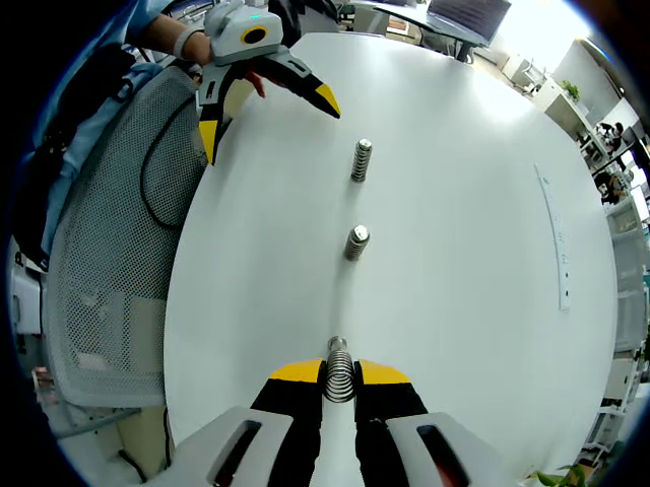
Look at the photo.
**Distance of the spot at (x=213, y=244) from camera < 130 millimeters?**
No.

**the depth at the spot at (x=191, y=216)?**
216 millimeters.

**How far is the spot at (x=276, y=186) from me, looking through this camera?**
227 millimeters.

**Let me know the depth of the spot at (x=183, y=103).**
189 millimeters.

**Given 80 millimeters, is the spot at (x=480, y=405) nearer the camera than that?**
No.

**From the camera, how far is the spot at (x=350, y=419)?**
172 millimeters.

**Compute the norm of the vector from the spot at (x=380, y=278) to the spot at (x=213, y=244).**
181 millimeters.

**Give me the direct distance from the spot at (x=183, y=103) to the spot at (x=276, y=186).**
214 millimeters.

